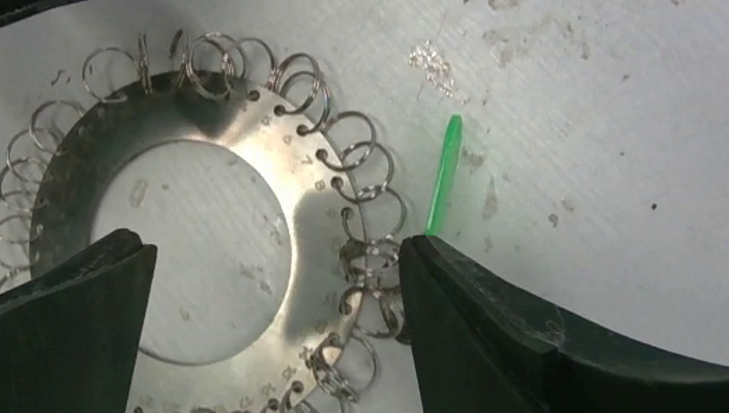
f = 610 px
the spot at (293, 331) range from camera:
225 mm
depth of the spot at (204, 387):
231 mm
less depth (the spot at (316, 173) vs the spot at (41, 357)):
the spot at (41, 357)
